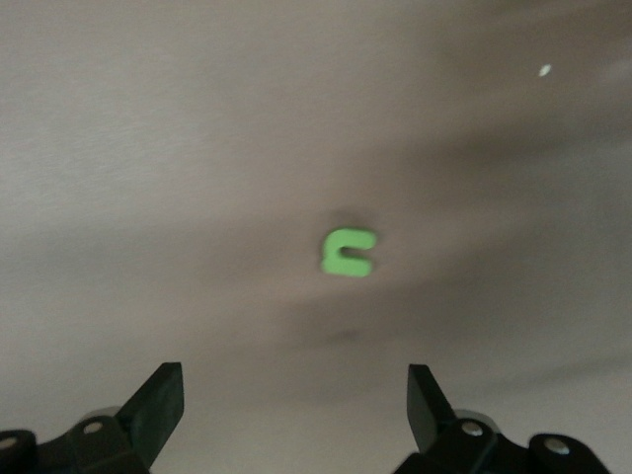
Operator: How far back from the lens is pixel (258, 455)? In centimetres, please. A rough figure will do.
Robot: about 22 centimetres
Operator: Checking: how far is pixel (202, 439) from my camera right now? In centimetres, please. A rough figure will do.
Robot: about 22 centimetres
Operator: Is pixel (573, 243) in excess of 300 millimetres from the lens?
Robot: no
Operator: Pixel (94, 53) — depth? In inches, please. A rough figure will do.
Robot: about 7 inches
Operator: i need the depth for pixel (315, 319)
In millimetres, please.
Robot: about 205 millimetres
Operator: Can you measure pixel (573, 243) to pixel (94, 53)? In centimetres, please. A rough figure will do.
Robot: about 25 centimetres
